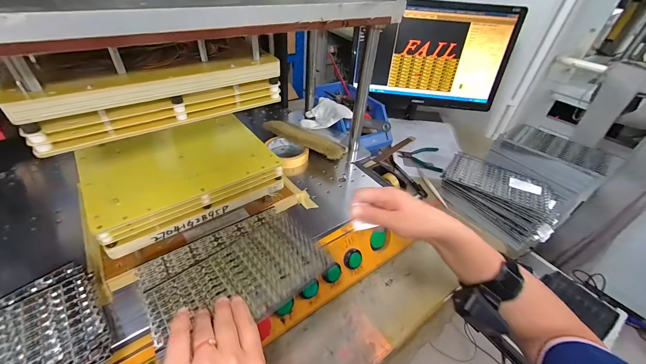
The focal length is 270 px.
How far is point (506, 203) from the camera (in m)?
0.56
